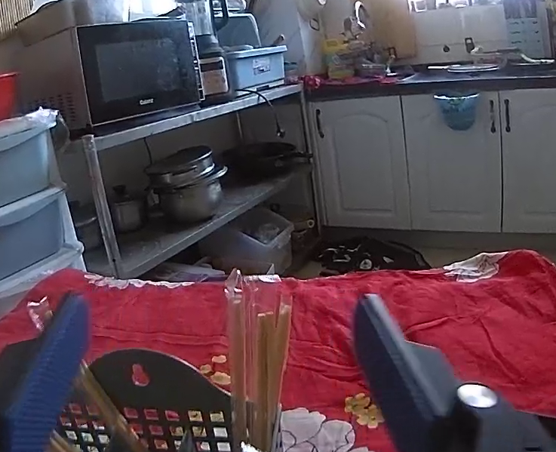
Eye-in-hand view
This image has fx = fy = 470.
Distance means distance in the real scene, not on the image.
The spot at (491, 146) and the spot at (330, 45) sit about 1.03 metres from each other.
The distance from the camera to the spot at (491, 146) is 1.67 metres.
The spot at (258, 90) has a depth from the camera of 1.68 metres.
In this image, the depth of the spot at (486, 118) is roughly 1.63 metres.
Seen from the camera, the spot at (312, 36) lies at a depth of 2.23 metres.
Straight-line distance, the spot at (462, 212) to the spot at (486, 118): 0.41 metres.
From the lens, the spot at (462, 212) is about 1.84 metres away.
